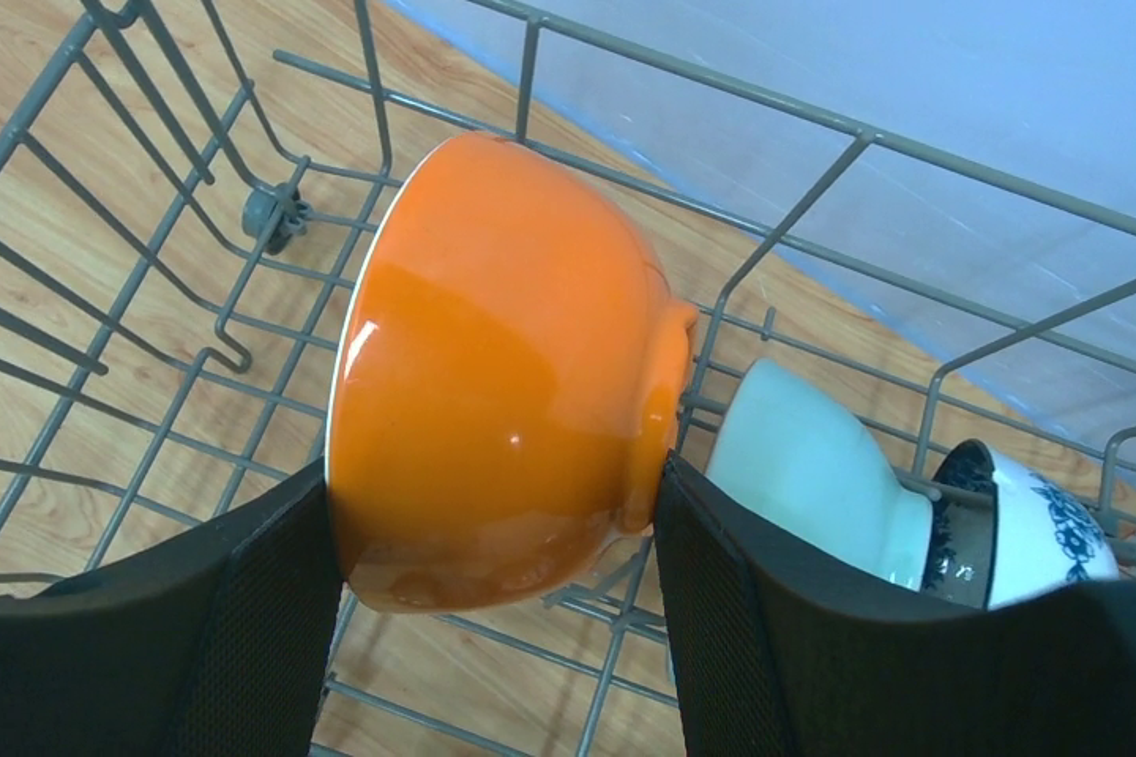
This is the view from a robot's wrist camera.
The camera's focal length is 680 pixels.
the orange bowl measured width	6.4cm
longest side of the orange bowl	9.2cm
